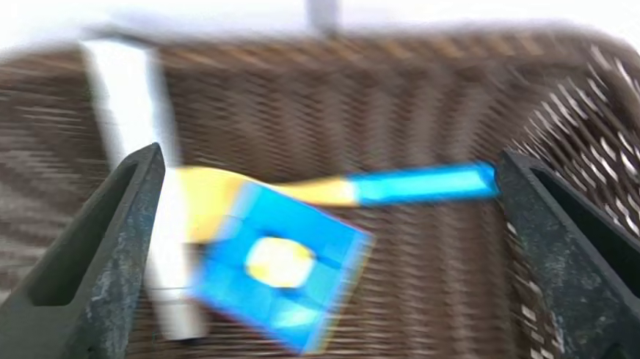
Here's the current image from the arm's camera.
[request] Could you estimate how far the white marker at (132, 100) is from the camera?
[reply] 182mm
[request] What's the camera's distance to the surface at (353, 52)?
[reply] 195mm
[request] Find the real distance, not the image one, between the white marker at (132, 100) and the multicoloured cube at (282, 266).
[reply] 100mm
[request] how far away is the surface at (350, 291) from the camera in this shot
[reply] 251mm
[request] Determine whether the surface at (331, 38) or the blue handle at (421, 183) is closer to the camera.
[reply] The surface at (331, 38)
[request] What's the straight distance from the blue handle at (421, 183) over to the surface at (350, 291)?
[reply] 69mm
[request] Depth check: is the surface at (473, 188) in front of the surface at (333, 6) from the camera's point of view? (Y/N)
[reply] N
